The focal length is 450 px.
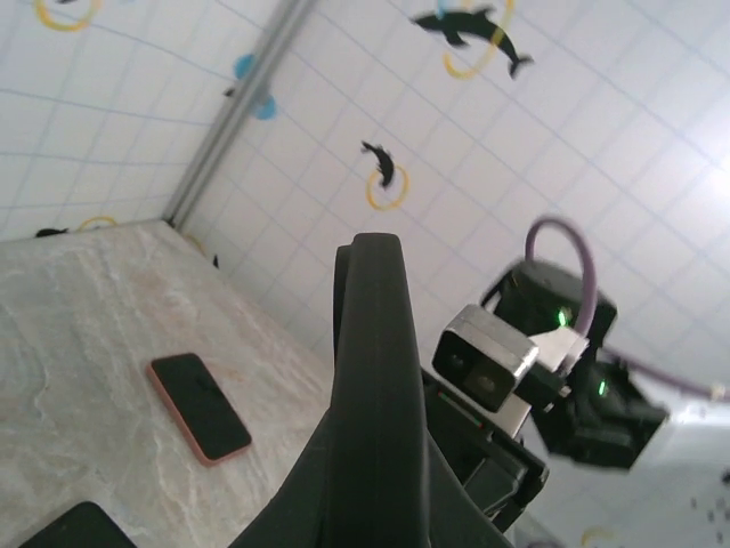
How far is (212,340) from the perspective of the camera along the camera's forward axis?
2.117ft

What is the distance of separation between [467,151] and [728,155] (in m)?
0.36

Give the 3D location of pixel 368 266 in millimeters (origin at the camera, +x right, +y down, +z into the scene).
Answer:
(1, -2, 92)

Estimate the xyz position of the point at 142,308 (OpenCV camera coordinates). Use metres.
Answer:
(-0.302, 0.044, 0.606)

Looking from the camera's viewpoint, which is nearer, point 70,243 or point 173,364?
point 173,364

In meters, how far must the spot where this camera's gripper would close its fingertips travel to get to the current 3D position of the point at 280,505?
0.04

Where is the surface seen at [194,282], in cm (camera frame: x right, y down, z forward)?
(-27.4, 1.0, 72.3)

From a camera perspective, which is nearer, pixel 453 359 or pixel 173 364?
pixel 453 359

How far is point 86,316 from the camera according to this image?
21.19 inches

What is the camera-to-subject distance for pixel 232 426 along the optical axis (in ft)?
1.75

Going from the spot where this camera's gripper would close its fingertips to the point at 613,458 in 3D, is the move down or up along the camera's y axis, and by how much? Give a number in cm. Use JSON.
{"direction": "down", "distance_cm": 9.4}

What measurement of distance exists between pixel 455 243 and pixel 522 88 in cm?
25.5

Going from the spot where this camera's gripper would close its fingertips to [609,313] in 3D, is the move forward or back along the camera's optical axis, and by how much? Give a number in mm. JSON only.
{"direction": "forward", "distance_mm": 194}

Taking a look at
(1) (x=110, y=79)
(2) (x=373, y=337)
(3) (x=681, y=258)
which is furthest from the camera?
(3) (x=681, y=258)

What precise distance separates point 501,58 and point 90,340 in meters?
0.68

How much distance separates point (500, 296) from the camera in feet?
1.00

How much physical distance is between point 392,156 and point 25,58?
0.49 meters

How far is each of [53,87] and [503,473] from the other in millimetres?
574

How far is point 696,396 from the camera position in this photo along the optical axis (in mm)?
351

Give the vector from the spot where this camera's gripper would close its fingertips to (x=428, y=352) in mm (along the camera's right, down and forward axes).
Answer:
(114, 102, 702)

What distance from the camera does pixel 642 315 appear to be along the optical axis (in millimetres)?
694

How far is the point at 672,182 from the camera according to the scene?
2.109 feet

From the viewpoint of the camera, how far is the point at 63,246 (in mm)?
604

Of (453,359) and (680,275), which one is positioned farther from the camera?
(680,275)

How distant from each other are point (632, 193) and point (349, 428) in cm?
73.4

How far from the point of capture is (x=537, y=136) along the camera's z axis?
0.68 m

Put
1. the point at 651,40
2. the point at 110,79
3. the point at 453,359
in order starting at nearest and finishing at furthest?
1. the point at 453,359
2. the point at 110,79
3. the point at 651,40
